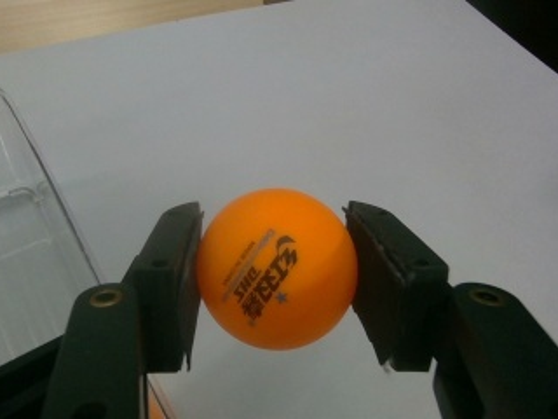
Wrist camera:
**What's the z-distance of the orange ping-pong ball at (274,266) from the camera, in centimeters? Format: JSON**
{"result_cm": 8.1}

